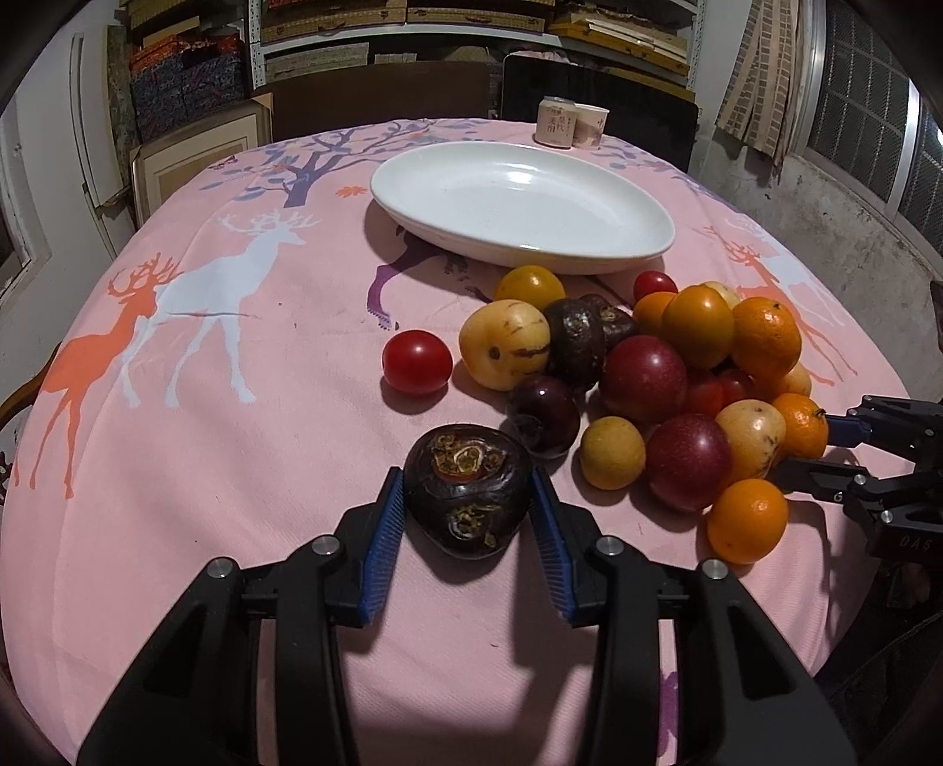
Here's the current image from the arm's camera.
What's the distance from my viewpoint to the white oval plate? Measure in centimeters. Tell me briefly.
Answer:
Approximately 29.0 centimeters.
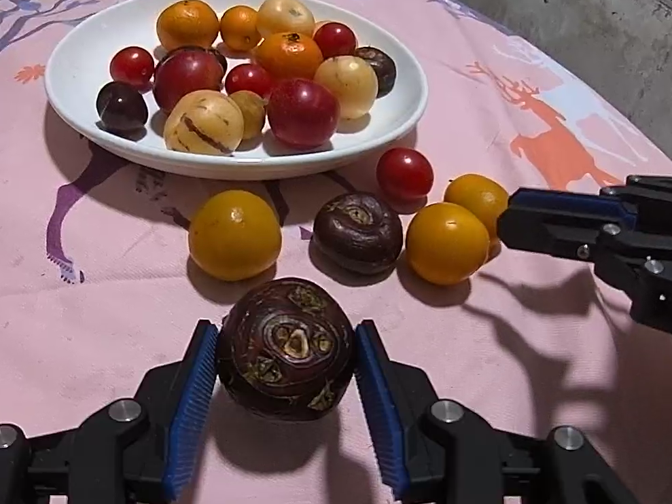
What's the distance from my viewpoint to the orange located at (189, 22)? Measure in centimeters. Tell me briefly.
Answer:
Approximately 26.8 centimeters.
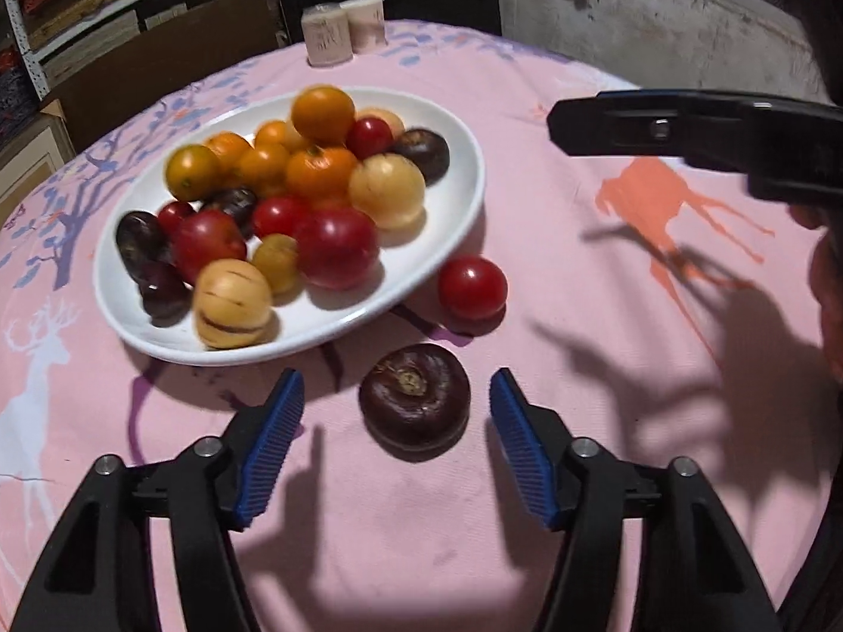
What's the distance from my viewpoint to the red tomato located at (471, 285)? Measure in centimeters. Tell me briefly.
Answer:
Approximately 15.1 centimeters.
